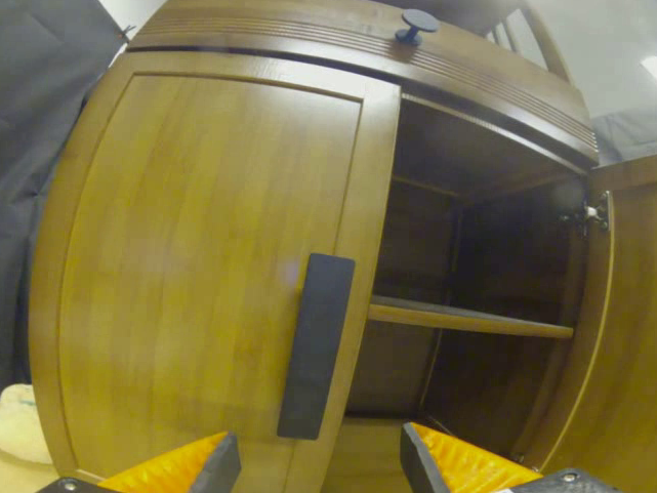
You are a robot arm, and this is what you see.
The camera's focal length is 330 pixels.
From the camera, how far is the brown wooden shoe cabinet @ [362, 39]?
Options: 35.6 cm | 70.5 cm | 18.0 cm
18.0 cm
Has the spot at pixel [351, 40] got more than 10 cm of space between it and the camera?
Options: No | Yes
Yes
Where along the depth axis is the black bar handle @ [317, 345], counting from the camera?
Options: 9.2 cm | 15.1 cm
15.1 cm
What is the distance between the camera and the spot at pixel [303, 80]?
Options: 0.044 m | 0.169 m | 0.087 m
0.169 m
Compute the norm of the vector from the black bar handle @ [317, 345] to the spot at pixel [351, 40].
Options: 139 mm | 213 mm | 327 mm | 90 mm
213 mm
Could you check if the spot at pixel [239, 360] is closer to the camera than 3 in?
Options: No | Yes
No
